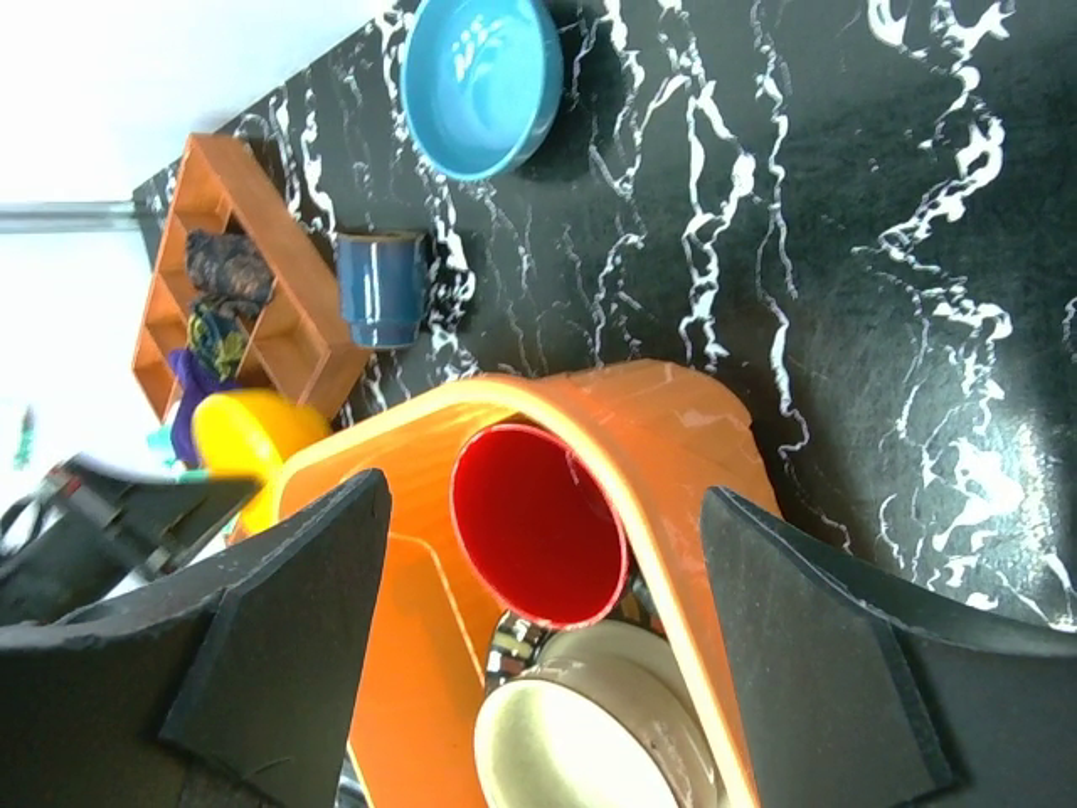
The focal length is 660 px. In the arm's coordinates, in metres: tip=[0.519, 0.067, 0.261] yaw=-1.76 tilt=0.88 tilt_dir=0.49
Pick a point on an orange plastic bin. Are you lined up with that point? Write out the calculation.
Orange plastic bin: pixel (660, 433)
Spot straight below the gripper: (835, 360)
Error right in the image ~ -0.042 m
Error up in the image ~ -0.021 m
Image right, in the arm's axes = (cos(yaw), sin(yaw)) = (cos(-1.76), sin(-1.76)) = (-0.188, -0.982)
Image up, in the arm's axes = (-sin(yaw), cos(yaw)) = (0.982, -0.188)
Move = error right * image right + error up * image up = -0.042 * (-0.188, -0.982) + (-0.021) * (0.982, -0.188) = (-0.013, 0.045) m
Target = tip + move = (0.519, 0.067) + (-0.013, 0.045) = (0.506, 0.112) m
Length of the move = sqrt((-0.013)**2 + 0.045**2) = 0.047 m
Lined up (within 0.02 m)? 0.047 >= 0.02, so no
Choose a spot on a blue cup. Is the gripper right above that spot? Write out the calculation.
Blue cup: pixel (379, 265)
Spot straight below the gripper: (835, 360)
Error right in the image ~ -0.292 m
Error up in the image ~ 0.050 m
Image right, in the arm's axes = (cos(yaw), sin(yaw)) = (cos(-1.76), sin(-1.76)) = (-0.188, -0.982)
Image up, in the arm's axes = (-sin(yaw), cos(yaw)) = (0.982, -0.188)
Move = error right * image right + error up * image up = -0.292 * (-0.188, -0.982) + 0.050 * (0.982, -0.188) = (0.104, 0.277) m
Target = tip + move = (0.519, 0.067) + (0.104, 0.277) = (0.623, 0.344) m
Length of the move = sqrt(0.104**2 + 0.277**2) = 0.296 m
Lined up (within 0.02 m)? 0.296 >= 0.02, so no
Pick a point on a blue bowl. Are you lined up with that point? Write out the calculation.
Blue bowl: pixel (480, 74)
Spot straight below the gripper: (835, 360)
Error right in the image ~ -0.225 m
Error up in the image ~ 0.170 m
Image right, in the arm's axes = (cos(yaw), sin(yaw)) = (cos(-1.76), sin(-1.76)) = (-0.188, -0.982)
Image up, in the arm's axes = (-sin(yaw), cos(yaw)) = (0.982, -0.188)
Move = error right * image right + error up * image up = -0.225 * (-0.188, -0.982) + 0.170 * (0.982, -0.188) = (0.209, 0.189) m
Target = tip + move = (0.519, 0.067) + (0.209, 0.189) = (0.728, 0.256) m
Length of the move = sqrt(0.209**2 + 0.189**2) = 0.282 m
Lined up (within 0.02 m)? 0.282 >= 0.02, so no
